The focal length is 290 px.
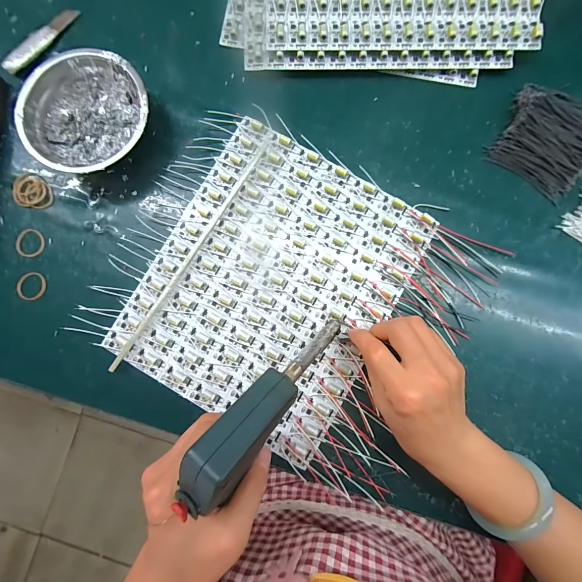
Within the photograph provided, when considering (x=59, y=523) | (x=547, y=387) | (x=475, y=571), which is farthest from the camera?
(x=59, y=523)

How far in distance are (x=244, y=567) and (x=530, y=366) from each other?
0.32 metres

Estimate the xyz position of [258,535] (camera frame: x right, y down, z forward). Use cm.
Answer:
(-2.9, 21.9, 26.4)

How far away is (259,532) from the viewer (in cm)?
26.8

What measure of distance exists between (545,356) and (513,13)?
0.36 m

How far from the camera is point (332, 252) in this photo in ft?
1.02

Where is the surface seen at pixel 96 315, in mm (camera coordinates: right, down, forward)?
(-202, 25, 304)

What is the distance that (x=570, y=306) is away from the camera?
305 mm

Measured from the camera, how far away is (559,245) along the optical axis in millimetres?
311

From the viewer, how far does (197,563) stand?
0.18 meters

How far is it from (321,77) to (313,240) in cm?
18.4

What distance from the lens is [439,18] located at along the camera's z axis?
0.31 meters

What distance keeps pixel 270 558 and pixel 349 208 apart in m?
0.32

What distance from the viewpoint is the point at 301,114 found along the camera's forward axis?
0.32 meters

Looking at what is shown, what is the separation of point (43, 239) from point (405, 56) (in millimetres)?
435

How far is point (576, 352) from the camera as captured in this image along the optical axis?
0.30 metres

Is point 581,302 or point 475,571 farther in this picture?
point 475,571

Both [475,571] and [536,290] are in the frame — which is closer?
[536,290]

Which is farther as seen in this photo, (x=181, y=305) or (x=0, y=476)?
(x=0, y=476)

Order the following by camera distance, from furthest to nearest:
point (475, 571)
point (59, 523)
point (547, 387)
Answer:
point (59, 523), point (475, 571), point (547, 387)

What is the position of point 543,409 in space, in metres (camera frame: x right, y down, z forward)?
(0.253, 0.119, 0.296)

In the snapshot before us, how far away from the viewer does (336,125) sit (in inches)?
12.75

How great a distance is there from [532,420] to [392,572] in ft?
0.66
